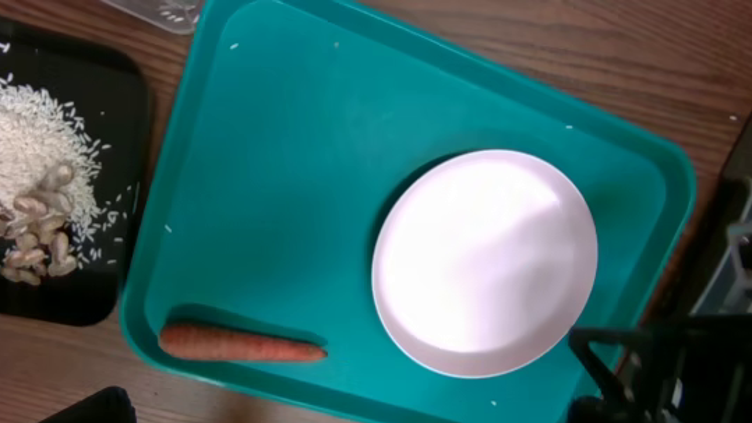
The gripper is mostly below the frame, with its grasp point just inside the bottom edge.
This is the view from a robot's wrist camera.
Along the approach direction, how far is the carrot at (197, 342) past the fingertips? Use millimeters.
206 millimeters
Distance between end-effector fingertips and the white plate at (484, 264)? Use millimeters.
302 millimeters
In which direction and by how much should the end effector translate sideways to align with the carrot at (197, 342)? Use millimeters.
left 116 millimeters
